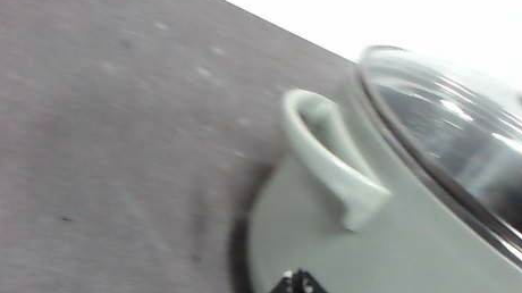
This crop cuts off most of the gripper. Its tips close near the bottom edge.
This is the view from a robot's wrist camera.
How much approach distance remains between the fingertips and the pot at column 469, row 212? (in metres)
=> 0.059
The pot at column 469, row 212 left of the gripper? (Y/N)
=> N
